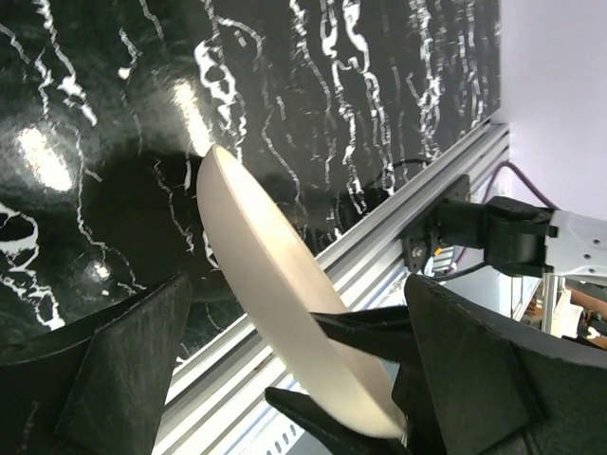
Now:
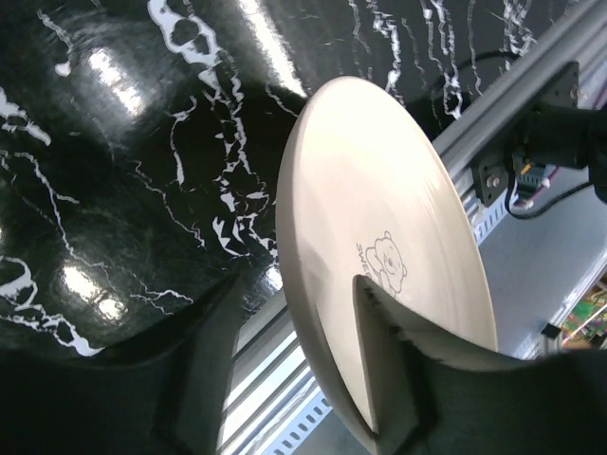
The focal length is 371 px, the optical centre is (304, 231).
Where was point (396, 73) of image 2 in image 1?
[352, 148]
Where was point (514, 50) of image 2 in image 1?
[428, 156]
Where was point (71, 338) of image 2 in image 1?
[50, 317]
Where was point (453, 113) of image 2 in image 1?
[389, 190]
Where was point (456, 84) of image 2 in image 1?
[391, 168]
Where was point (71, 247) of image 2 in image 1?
[81, 221]
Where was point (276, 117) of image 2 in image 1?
[266, 156]
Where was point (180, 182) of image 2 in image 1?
[186, 187]
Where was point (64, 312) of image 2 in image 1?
[53, 285]
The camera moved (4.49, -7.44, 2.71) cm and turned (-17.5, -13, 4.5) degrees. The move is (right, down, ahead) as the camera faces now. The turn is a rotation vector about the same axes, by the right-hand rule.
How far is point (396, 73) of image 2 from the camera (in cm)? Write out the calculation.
In image 1: (352, 148)
Lens distortion: small
Corrected for the turn = (352, 148) rotated by (17.5, 13, -4.5) degrees = (442, -3)
Parallax in y = -3 - 73 = -76 px
Pixels from centre = -3 - 231 = -234 px
Depth = (focal length * move down - pixels from centre * move ahead) / parallax = (371 * (-7.44) - (-234) * 2.71) / (-76) = (-2760.24 - (-634.14)) / (-76) = -2126.1 / (-76) = 28.0 cm
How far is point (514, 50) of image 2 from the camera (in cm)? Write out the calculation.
In image 1: (428, 156)
Lens distortion: small
Corrected for the turn = (428, 156) rotated by (17.5, 13, -4.5) degrees = (544, -9)
Parallax in y = -9 - 50 = -59 px
Pixels from centre = -9 - 231 = -240 px
Depth = (focal length * move down - pixels from centre * move ahead) / parallax = (371 * (-7.44) - (-240) * 2.71) / (-59) = (-2760.24 - (-650.4)) / (-59) = -2109.84 / (-59) = 35.8 cm
